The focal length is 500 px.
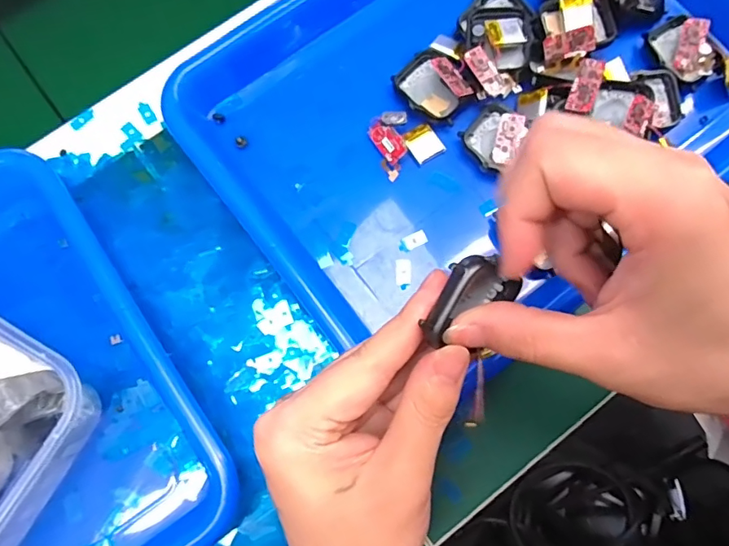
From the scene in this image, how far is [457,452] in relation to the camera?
27.1 cm

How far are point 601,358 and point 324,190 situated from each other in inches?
7.73

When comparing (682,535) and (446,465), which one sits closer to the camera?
(446,465)

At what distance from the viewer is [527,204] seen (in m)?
0.155

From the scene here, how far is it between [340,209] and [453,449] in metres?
0.155

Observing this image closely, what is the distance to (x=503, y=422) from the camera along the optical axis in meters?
0.268

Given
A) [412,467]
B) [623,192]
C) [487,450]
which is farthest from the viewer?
[487,450]

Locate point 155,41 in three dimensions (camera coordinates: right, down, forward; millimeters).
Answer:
(-164, -182, 411)

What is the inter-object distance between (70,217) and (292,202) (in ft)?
0.400

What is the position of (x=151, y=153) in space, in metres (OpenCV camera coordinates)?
(-0.133, -0.075, 0.325)

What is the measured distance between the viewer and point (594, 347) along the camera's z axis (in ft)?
0.528

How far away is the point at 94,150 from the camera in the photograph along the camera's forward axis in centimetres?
32.5

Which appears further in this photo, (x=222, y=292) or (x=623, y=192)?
(x=222, y=292)

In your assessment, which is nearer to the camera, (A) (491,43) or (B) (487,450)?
(B) (487,450)

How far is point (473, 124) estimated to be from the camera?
0.303 metres

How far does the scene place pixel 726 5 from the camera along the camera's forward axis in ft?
1.045

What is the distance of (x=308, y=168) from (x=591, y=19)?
0.196 metres

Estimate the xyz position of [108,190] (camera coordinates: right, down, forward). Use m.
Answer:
(-0.158, -0.051, 0.320)

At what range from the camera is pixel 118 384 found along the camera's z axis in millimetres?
287

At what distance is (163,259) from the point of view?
0.303 m

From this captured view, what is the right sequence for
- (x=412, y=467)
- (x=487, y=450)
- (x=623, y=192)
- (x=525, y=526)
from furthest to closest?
(x=525, y=526), (x=487, y=450), (x=412, y=467), (x=623, y=192)

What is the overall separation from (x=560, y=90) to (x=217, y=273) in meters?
0.233

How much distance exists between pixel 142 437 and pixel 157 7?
324 mm
